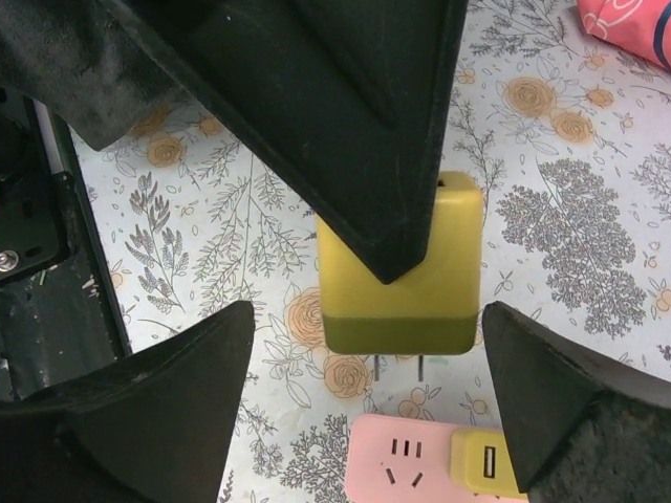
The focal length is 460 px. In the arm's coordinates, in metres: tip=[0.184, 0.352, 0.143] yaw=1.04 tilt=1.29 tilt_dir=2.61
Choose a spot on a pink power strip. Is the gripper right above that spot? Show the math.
Pink power strip: at (397, 453)
Going straight down, the gripper lands at: (367, 312)
Offset right in the picture: about 0.012 m
Offset up in the picture: about -0.042 m
Picture right, in the arm's axes = (cos(yaw), sin(yaw)) = (cos(1.04), sin(1.04)) = (0.506, 0.862)
Picture up, in the arm's axes = (-sin(yaw), cos(yaw)) = (-0.862, 0.506)
Move = offset right * picture right + offset up * picture up = 0.012 * (0.506, 0.862) + (-0.042) * (-0.862, 0.506) = (0.042, -0.011) m
New position = tip + move = (0.184, 0.352) + (0.042, -0.011) = (0.226, 0.341) m
Distance to move = sqrt(0.042^2 + (-0.011)^2) = 0.043 m
Lined up (within 0.02 m)? 0.043 >= 0.02, so no
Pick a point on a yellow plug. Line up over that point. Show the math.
Yellow plug: at (481, 471)
Going straight down, the gripper lands at: (367, 312)
Offset right in the picture: about 0.046 m
Offset up in the picture: about -0.049 m
Picture right, in the arm's axes = (cos(yaw), sin(yaw)) = (cos(1.04), sin(1.04)) = (0.506, 0.862)
Picture up, in the arm's axes = (-sin(yaw), cos(yaw)) = (-0.862, 0.506)
Move = offset right * picture right + offset up * picture up = 0.046 * (0.506, 0.862) + (-0.049) * (-0.862, 0.506) = (0.066, 0.015) m
New position = tip + move = (0.184, 0.352) + (0.066, 0.015) = (0.250, 0.367) m
Distance to move = sqrt(0.066^2 + 0.015^2) = 0.068 m
Already lined up (within 0.02 m)? 0.068 >= 0.02, so no
